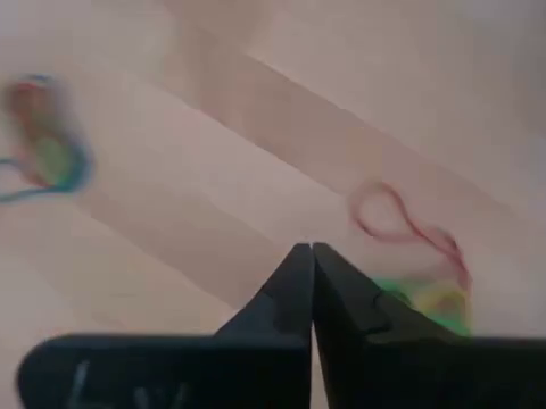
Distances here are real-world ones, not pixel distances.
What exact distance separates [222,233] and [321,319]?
151 millimetres

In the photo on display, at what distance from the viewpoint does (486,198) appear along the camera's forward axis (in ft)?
0.73

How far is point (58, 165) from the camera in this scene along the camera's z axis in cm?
23.8

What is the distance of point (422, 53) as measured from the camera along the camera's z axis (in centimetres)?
23.2

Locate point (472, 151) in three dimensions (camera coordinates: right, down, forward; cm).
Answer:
(12.2, -3.2, 22.6)

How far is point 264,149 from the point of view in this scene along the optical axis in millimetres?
232

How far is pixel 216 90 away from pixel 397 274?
16.1 cm

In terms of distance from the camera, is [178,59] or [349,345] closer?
[349,345]

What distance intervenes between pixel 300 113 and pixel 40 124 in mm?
171

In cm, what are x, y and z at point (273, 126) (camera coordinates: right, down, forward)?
(0.0, -4.9, 23.3)

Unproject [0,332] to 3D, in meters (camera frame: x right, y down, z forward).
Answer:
(-0.173, 0.081, 0.231)

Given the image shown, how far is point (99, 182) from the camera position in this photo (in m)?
0.24

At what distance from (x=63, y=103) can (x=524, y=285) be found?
0.31 m

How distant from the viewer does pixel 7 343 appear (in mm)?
230

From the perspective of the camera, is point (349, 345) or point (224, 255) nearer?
point (349, 345)

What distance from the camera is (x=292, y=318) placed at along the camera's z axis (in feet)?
0.21

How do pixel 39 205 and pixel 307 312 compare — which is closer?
pixel 307 312

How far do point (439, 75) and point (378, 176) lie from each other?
7.5 centimetres

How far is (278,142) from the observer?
23.2 centimetres

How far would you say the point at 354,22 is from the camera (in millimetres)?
236

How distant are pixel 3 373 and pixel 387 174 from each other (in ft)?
0.89
